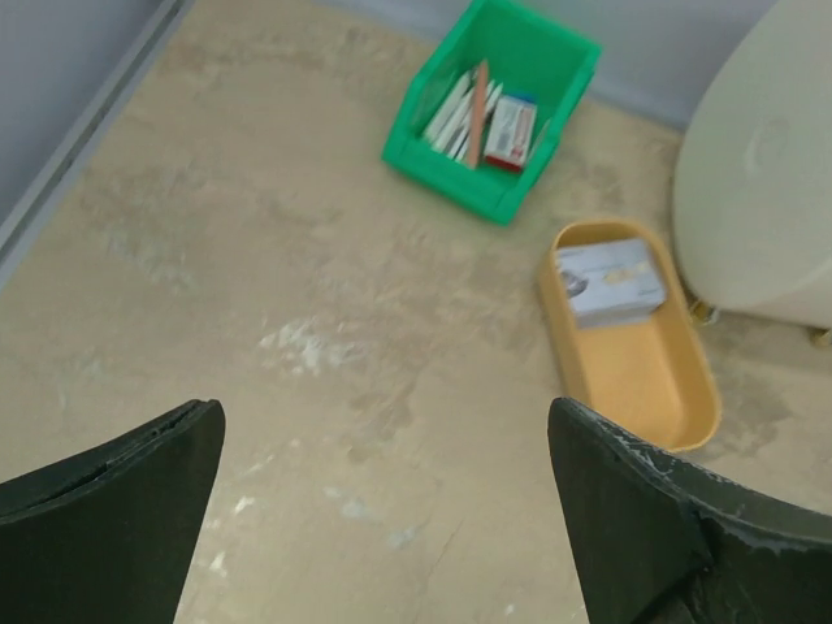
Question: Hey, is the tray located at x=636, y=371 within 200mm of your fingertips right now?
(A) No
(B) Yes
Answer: A

